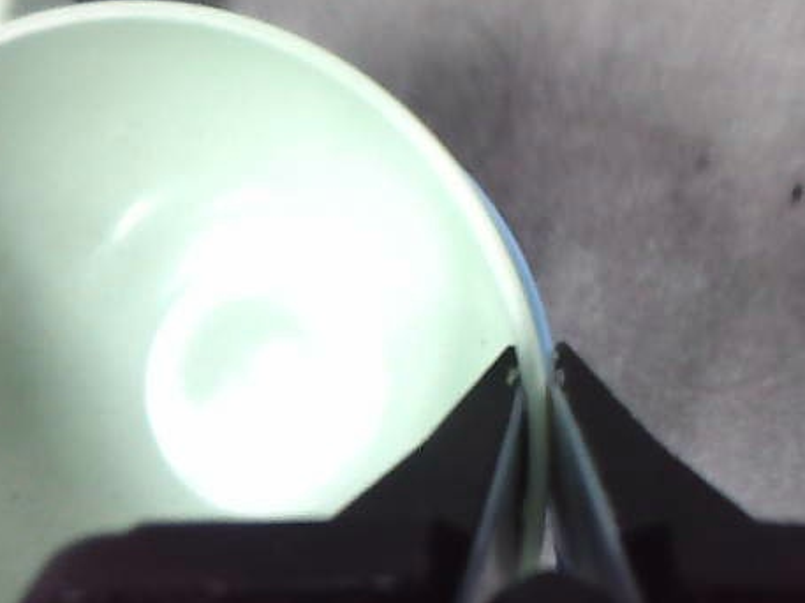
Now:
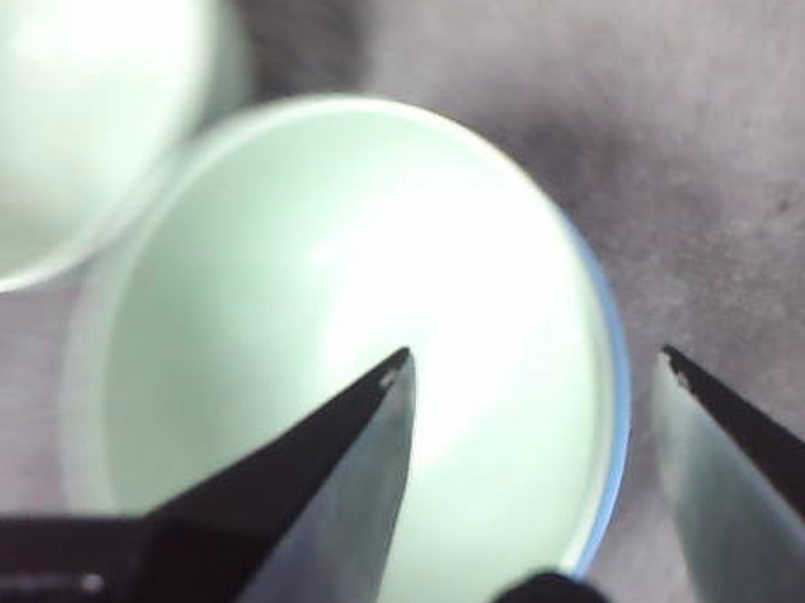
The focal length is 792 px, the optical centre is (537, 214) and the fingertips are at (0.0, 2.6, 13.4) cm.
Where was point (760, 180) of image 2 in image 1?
[674, 136]
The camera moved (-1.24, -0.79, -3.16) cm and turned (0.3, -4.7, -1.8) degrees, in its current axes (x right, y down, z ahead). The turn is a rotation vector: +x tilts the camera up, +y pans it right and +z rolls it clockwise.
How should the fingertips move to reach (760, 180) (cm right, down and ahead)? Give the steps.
Match in image 1: (674, 136)
Lens distortion: small
With the camera's turn undone = (674, 136) rotated by (-0.3, 4.7, 1.8) degrees = (744, 144)
Shift in y = 144 − 180 = -36 px
Pixels from centre = 144 − 214 = -70 px
Depth = (focal length × move down − pixels from centre × move ahead) / shift = (792 × (-0.79) − (-70) × (-3.16)) / (-36) = (-625.68 − 221.2) / (-36) = -846.88 / (-36) = 23.5 cm
Right of the camera = (x − centre x) × depth / focal length = (760 − 537) × 23.5 / 792 = 6.6 cm
Down from the camera = (y − centre y) × depth / focal length = (180 − 214) × 23.5 / 792 = -1.0 cm
From the fingertips = (right, down, depth) − fingertips = (6.6, -1.0, 23.5) − (0.0, 2.6, 13.4) = (6.6, -3.6, 10.1) cm
Would closing now pinch that exact spot? no
